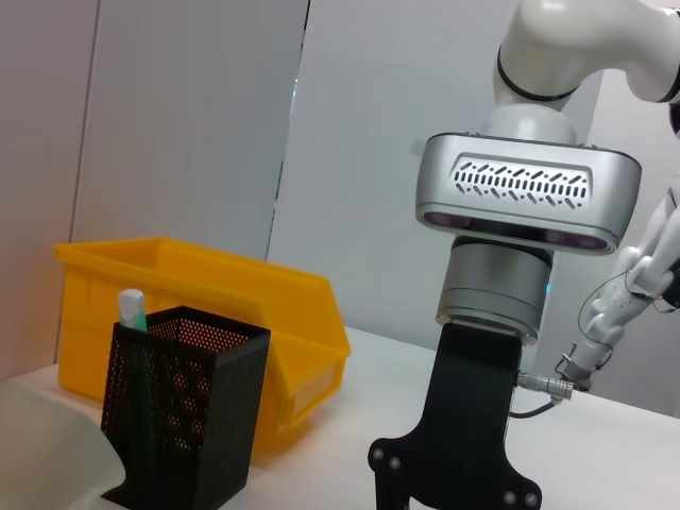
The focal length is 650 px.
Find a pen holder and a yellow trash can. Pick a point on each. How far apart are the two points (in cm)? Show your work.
Pen holder: pixel (185, 379), depth ≈ 36.7 cm
Yellow trash can: pixel (282, 300), depth ≈ 58.6 cm
Offset in the image plane ≈ 4.8 cm
Depth offset = 58.6 − 36.7 = 21.9 cm
Distance = √(offset in the image plane² + depth offset²) = √(4.8² + 21.9²) = 22.4 cm
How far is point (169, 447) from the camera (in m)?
0.38
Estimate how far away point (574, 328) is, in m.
2.48
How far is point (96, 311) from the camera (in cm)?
51.0
